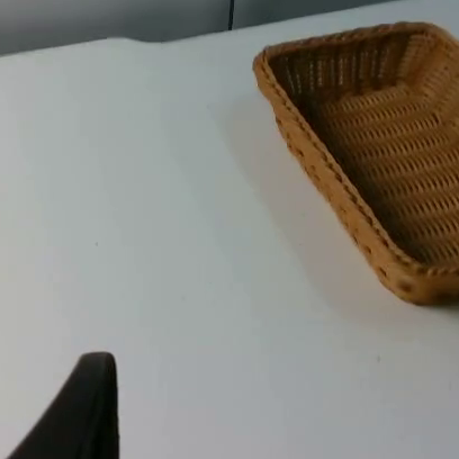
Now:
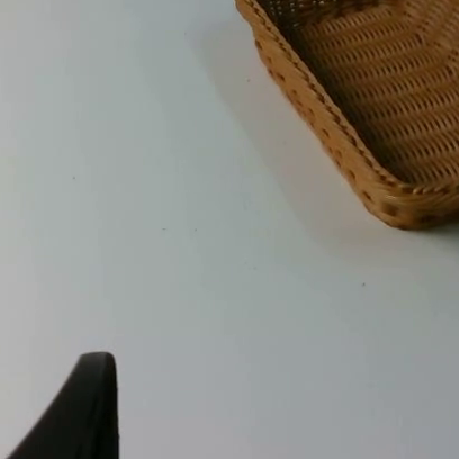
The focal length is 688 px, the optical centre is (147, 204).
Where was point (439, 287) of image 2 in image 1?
[454, 366]
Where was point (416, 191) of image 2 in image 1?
[431, 272]
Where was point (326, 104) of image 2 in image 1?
[343, 183]
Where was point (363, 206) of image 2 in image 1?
[379, 281]
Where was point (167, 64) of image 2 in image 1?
[189, 136]
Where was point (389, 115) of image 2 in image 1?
[405, 192]
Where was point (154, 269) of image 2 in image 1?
[173, 337]
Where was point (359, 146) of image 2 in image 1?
[375, 226]
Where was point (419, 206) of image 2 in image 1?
[433, 285]
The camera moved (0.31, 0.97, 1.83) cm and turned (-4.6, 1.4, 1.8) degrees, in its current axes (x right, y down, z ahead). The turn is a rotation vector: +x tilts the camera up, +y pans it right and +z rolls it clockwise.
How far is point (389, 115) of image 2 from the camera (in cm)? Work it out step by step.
Same point in image 1: (405, 192)
Lens distortion: small
Corrected for the turn = (405, 192) rotated by (4.6, -1.4, -1.8) degrees = (386, 129)
Parallax in y = 129 - 115 = 14 px
Pixels from centre = 129 - 204 = -75 px
Depth = (focal length * move down - pixels from centre * move ahead) / parallax = (688 * 0.97 - (-75) * 1.83) / 14 = (667.36 - (-137.25)) / 14 = 804.61 / 14 = 57.5 cm
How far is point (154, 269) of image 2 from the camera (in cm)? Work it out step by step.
Same point in image 1: (173, 337)
Lens distortion: small
Corrected for the turn = (173, 337) rotated by (4.6, -1.4, -1.8) degrees = (159, 280)
Parallax in y = 280 - 269 = 11 px
Pixels from centre = 280 - 204 = 76 px
Depth = (focal length * move down - pixels from centre * move ahead) / parallax = (688 * 0.97 - 76 * 1.83) / 11 = (667.36 - 139.08) / 11 = 528.28 / 11 = 48.0 cm
